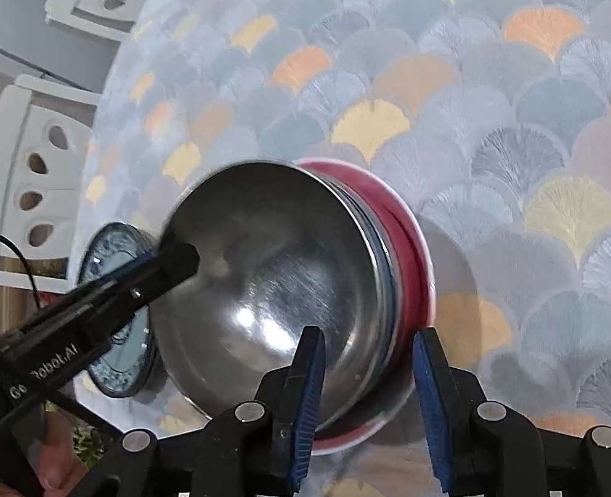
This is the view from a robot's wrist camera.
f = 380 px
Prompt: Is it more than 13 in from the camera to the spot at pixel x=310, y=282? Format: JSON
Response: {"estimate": false}

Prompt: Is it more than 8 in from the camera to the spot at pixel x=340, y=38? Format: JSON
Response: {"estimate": true}

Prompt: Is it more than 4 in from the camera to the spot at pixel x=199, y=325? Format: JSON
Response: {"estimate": true}

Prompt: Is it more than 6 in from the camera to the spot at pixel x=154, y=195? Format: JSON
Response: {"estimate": true}

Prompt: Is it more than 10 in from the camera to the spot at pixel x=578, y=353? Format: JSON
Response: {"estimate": false}

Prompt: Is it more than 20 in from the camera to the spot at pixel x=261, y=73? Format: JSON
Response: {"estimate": false}

